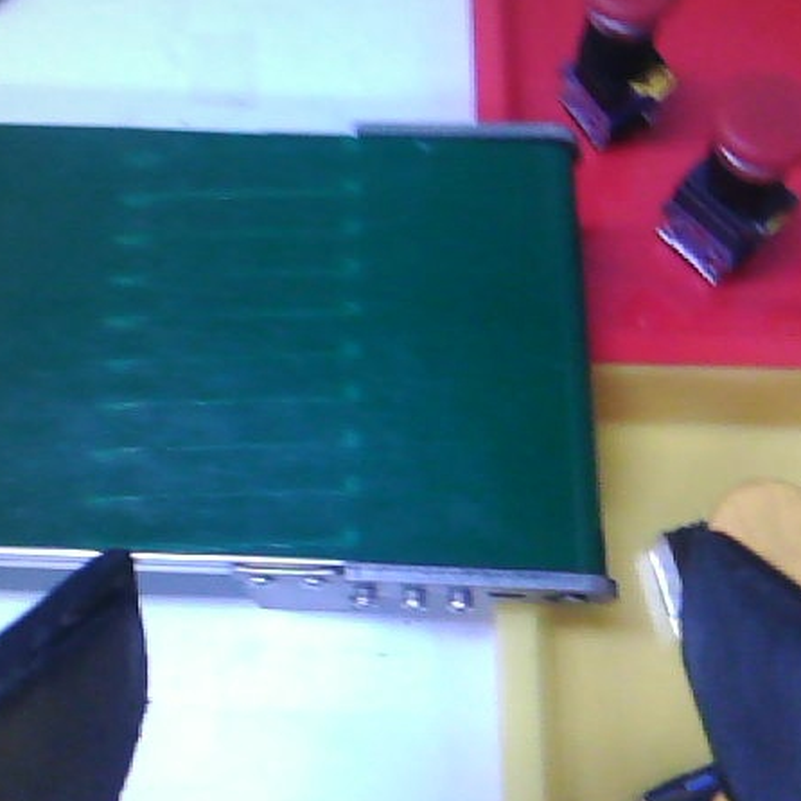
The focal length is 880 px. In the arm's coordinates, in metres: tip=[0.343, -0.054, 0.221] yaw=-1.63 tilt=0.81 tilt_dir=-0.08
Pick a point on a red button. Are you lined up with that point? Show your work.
Red button: at (767, 126)
Where the gripper would land if lowered vertically: (417, 725)
Offset right in the image ≈ 0.124 m
Offset up in the image ≈ 0.186 m
Image right, in the arm's axes = (cos(yaw), sin(yaw)) = (cos(-1.63), sin(-1.63)) = (-0.059, -0.998)
Image up, in the arm's axes = (-sin(yaw), cos(yaw)) = (0.998, -0.059)
Move = offset right × image right + offset up × image up = 0.124 × (-0.059, -0.998) + 0.186 × (0.998, -0.059) = (0.178, -0.135) m
Target = tip + move = (0.343, -0.054) + (0.178, -0.135) = (0.521, -0.189) m
Distance to move = √(0.178² + (-0.135)²) = 0.223 m
Lined up (within 0.02 m)? 0.223 ≥ 0.02, so no
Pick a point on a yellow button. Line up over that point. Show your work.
Yellow button: at (773, 518)
Where the gripper would land if lowered vertically: (417, 725)
Offset right in the image ≈ 0.104 m
Offset up in the image ≈ 0.049 m
Image right, in the arm's axes = (cos(yaw), sin(yaw)) = (cos(-1.63), sin(-1.63)) = (-0.059, -0.998)
Image up, in the arm's axes = (-sin(yaw), cos(yaw)) = (0.998, -0.059)
Move = offset right × image right + offset up × image up = 0.104 × (-0.059, -0.998) + 0.049 × (0.998, -0.059) = (0.043, -0.107) m
Target = tip + move = (0.343, -0.054) + (0.043, -0.107) = (0.386, -0.161) m
Distance to move = √(0.043² + (-0.107)²) = 0.115 m
Lined up before the move (within 0.02 m)? 0.115 ≥ 0.02, so no
